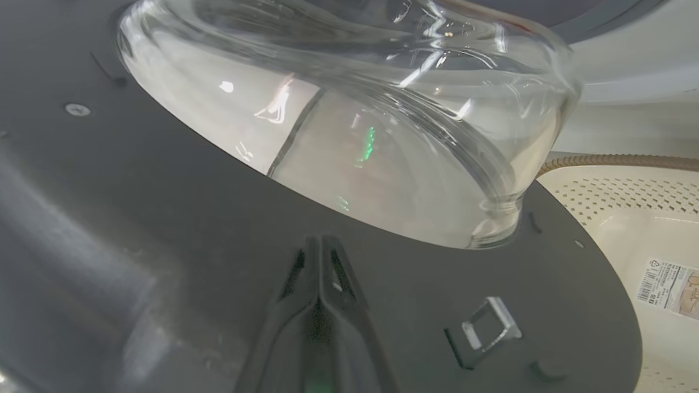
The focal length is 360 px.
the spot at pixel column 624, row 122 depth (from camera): 39.8 cm.
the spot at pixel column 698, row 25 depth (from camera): 24.4 cm.
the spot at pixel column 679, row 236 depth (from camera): 43.5 cm.
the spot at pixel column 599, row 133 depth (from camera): 42.1 cm.
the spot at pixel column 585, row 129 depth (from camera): 43.1 cm.
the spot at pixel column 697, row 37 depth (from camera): 25.5 cm.
